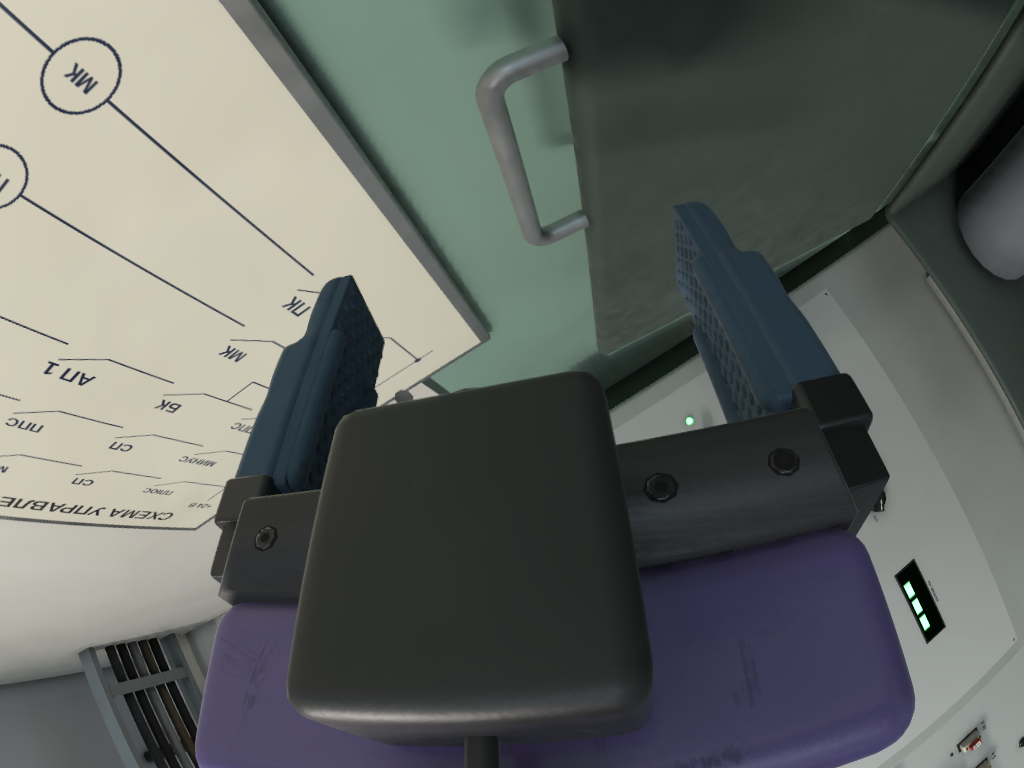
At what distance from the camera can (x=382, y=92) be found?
252 mm

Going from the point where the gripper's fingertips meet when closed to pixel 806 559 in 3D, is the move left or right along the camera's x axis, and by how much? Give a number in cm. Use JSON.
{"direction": "right", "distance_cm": 3.4}

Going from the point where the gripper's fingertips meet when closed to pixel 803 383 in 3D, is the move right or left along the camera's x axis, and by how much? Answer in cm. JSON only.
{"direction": "right", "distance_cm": 4.9}

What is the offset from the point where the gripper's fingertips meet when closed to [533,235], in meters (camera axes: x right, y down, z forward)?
(0.011, -0.055, 0.148)

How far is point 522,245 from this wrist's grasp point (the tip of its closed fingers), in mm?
332

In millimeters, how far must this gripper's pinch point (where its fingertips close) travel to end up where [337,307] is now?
53

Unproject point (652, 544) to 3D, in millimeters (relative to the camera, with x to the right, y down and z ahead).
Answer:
(18, 20, 63)

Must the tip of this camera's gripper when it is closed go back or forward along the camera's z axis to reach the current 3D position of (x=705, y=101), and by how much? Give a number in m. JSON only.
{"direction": "forward", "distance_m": 0.082}

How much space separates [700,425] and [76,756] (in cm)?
176.2

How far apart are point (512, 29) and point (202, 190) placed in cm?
18.9

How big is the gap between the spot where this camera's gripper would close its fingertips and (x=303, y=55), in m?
0.168

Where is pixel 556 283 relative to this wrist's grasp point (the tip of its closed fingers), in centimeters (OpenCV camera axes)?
(4.8, -7.9, 42.6)

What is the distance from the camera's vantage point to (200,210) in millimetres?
237

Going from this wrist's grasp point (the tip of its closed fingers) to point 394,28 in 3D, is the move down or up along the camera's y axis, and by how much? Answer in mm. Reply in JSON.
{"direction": "up", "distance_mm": 144}

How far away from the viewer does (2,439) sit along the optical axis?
10.20 inches

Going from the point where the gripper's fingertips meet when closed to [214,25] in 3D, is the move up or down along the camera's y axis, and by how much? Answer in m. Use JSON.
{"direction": "up", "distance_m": 0.114}

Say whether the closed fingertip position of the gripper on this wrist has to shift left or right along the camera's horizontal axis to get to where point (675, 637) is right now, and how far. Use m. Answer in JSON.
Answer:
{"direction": "right", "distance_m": 0.017}

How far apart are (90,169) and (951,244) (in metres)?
0.852

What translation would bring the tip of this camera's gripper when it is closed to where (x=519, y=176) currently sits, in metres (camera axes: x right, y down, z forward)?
(0.002, -0.069, 0.092)

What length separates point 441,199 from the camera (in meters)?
0.360
